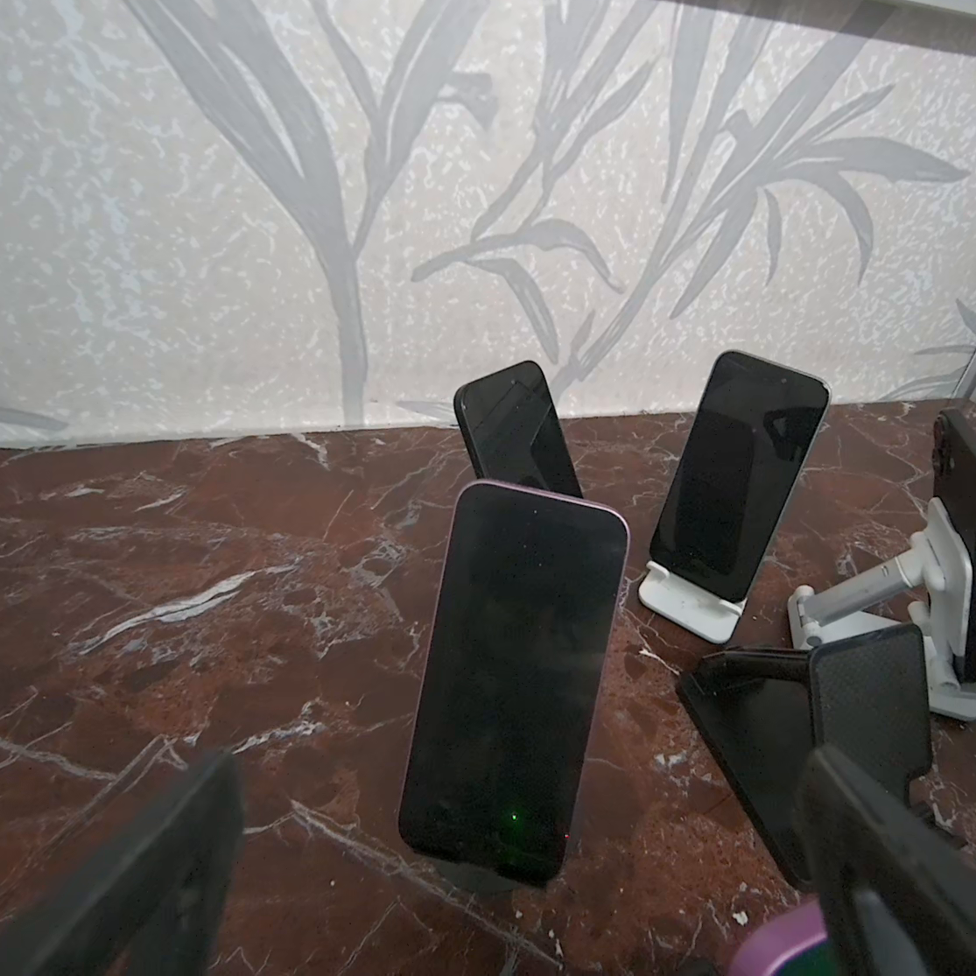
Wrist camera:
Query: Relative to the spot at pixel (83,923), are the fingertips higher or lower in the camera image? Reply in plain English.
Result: The fingertips are higher in the camera image.
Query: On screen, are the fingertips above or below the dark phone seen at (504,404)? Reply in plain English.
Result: The fingertips appear below the dark phone seen at (504,404) in the image.
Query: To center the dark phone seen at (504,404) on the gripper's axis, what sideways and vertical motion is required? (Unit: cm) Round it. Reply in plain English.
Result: The alignment correction needed for the dark phone seen at (504,404) in the gripper frame is 1cm left and 4cm down.
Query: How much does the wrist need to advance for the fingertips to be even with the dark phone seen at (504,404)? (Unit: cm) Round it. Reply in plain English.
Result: Moving straight along its axis, the tool tip reaches the level of the dark phone seen at (504,404) after 24cm.
